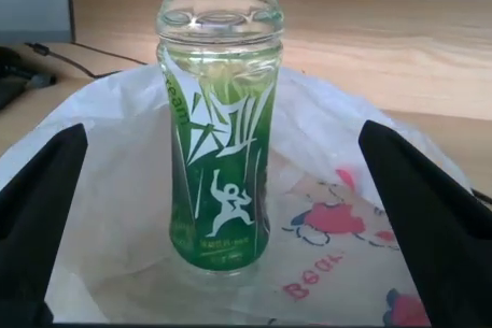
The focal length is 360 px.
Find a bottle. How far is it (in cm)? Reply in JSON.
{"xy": [219, 20], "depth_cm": 16.4}
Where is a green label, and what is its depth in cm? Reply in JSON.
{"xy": [221, 107], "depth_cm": 18.2}
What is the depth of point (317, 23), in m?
0.490
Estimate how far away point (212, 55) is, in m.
0.169
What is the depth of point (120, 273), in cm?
25.2
